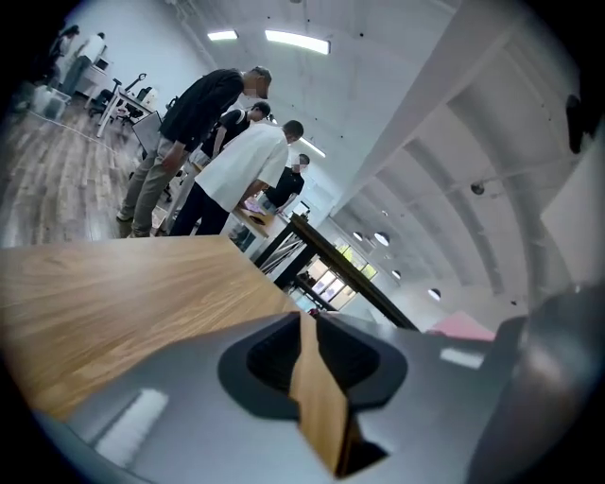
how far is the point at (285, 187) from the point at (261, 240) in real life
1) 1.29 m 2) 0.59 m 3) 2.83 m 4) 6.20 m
1
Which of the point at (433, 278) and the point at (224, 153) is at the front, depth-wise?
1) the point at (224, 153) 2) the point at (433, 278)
1
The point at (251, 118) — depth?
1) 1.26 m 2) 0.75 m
1
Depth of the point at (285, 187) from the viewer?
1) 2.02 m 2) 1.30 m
1
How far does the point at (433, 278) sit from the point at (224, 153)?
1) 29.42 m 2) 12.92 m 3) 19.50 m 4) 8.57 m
4
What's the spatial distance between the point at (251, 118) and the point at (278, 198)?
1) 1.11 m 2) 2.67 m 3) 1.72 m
1
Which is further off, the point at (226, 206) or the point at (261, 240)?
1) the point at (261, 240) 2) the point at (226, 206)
1
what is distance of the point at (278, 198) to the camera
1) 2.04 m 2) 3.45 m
1
